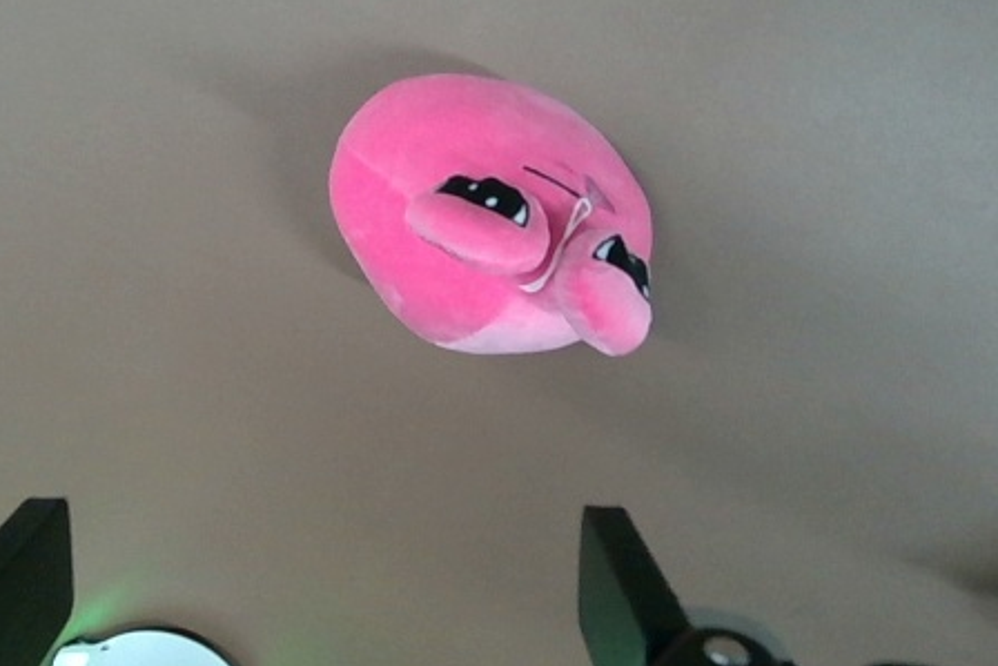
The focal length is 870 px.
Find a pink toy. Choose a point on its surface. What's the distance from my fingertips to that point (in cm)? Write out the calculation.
Where the fingertips would meet: at (326, 558), depth ≈ 16.4 cm
Pink toy: at (495, 221), depth ≈ 37.2 cm
Forward = object depth − fingertip depth = 37.2 − 16.4 = 20.8 cm
Right of the fingertips ≈ 6.0 cm
Down from the fingertips ≈ -6.7 cm
Total distance = √(forward² + right² + down²) = √(20.8² + 6.0² + (-6.7)²) = 22.7 cm
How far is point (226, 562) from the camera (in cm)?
64.5
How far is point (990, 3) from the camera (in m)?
0.486
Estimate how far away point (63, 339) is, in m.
0.602
